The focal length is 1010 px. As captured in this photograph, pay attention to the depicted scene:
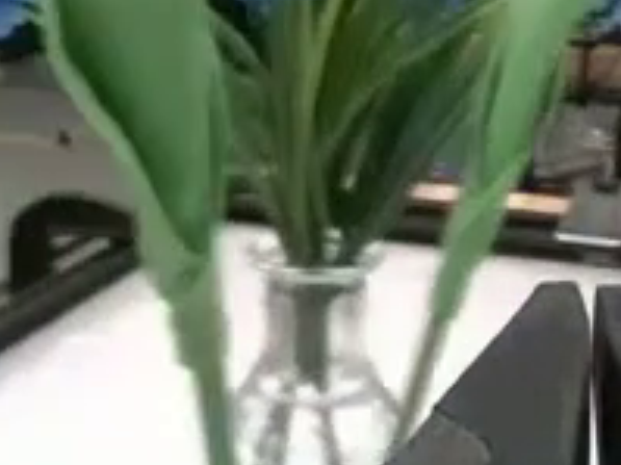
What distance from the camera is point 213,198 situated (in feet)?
0.427

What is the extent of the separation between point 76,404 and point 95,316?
0.111m

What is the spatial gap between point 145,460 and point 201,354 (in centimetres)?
36.5

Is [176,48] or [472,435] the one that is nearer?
[472,435]

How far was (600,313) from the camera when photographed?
0.313 ft

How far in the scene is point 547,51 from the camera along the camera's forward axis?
17.6 cm

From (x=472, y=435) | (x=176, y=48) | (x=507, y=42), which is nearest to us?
(x=472, y=435)

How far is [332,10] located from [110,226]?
18.70 inches

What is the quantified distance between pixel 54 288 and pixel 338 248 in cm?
36.5

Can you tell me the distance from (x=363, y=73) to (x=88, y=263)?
44.0 cm

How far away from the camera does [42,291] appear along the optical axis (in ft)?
2.217

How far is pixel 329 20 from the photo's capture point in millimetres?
300

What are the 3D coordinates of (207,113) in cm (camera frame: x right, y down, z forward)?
(-1.2, -1.4, 12.5)

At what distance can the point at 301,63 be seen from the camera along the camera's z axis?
31.2 centimetres

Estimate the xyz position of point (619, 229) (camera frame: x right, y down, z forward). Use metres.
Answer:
(0.245, -0.002, 0.776)

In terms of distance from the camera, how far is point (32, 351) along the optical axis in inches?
23.97

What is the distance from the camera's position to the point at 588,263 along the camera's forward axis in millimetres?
756

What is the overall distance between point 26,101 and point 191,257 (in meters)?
5.120

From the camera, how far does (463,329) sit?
64.1cm

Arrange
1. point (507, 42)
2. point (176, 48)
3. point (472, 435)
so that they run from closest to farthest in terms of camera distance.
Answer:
point (472, 435)
point (176, 48)
point (507, 42)

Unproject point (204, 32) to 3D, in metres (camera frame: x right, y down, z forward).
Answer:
(-0.012, -0.023, 0.119)
